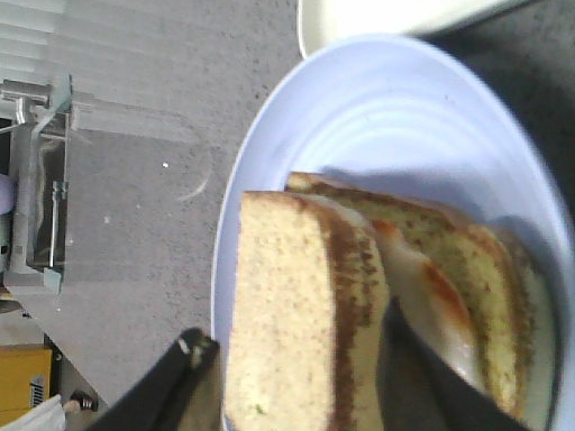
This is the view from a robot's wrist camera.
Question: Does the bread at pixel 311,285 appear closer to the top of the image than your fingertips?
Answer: yes

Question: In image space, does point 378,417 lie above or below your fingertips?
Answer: below

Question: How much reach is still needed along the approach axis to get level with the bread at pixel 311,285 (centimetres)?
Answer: 3.6 cm

